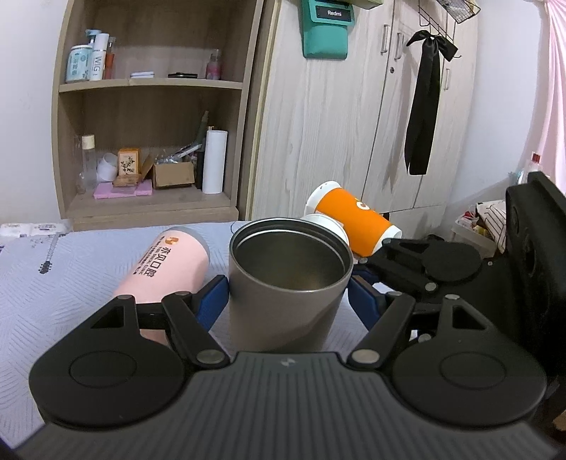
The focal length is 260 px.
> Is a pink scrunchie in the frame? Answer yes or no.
no
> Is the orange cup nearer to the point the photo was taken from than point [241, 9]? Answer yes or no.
yes
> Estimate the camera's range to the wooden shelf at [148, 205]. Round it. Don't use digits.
sixty-one centimetres
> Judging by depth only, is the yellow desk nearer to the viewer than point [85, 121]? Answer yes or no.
can't see any yellow desk
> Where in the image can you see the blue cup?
no blue cup in this image
